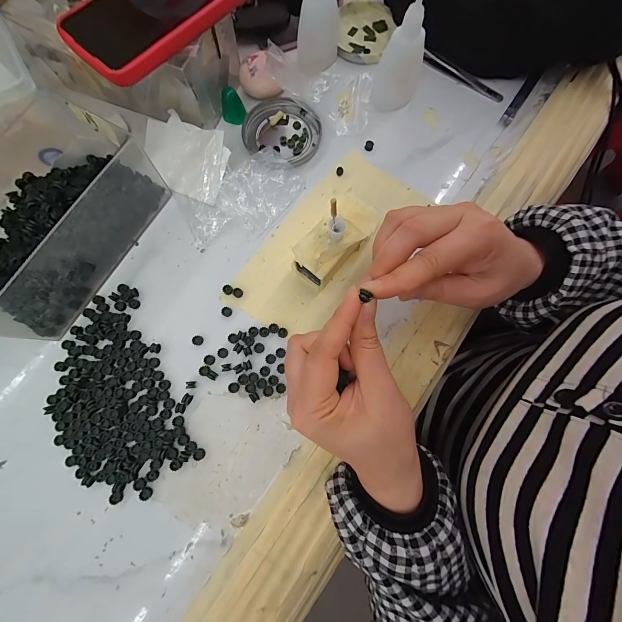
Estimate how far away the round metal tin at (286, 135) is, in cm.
30.3
